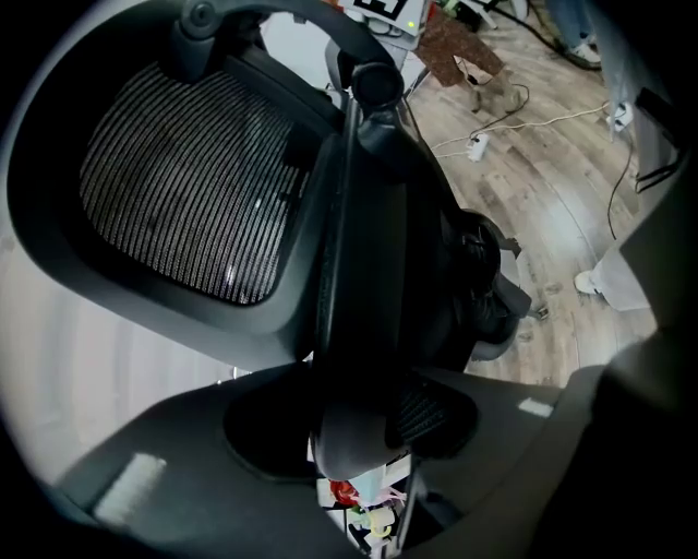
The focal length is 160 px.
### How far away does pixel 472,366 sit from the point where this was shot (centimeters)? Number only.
77.6

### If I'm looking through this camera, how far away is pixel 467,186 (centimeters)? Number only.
96.2

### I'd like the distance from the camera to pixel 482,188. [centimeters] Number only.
86.4

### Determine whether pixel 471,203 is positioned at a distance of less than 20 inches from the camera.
No.

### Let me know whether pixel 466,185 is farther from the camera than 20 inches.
Yes.

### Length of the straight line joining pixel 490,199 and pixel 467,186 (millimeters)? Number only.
218

